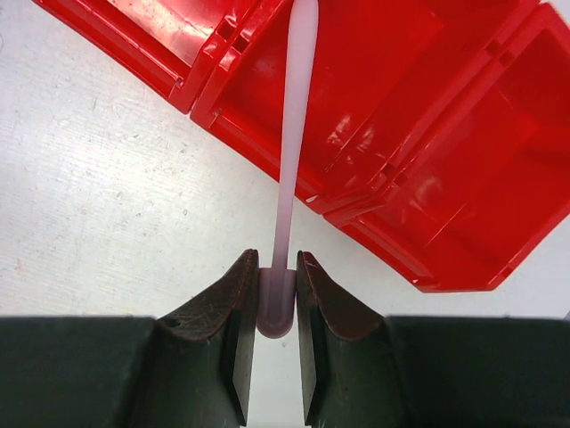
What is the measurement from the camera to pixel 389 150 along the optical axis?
0.217 m

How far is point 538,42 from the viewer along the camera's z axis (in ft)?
0.668

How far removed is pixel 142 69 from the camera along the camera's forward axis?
22.0 cm

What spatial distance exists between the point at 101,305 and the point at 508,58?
359mm

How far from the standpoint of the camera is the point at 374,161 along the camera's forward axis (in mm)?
225

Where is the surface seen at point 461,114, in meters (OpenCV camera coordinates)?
(0.106, -0.058, 0.206)

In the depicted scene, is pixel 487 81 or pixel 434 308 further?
pixel 434 308

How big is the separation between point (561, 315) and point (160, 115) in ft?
1.452

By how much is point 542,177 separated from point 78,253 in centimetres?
37.7

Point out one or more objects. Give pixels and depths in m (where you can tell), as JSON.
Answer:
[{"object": "pinkish-white toothbrush", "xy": [292, 134]}, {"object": "red bin", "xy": [419, 134], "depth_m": 0.209}]

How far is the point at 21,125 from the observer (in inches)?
10.19

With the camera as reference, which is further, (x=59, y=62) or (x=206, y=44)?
(x=59, y=62)

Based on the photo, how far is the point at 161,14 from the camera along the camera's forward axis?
242 millimetres

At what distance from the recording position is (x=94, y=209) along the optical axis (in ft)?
0.936

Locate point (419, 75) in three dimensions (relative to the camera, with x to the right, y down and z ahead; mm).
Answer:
(96, -97, 245)

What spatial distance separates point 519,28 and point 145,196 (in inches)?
10.87

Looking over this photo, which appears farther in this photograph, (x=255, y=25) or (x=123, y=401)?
(x=255, y=25)

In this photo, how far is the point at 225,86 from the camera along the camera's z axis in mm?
198
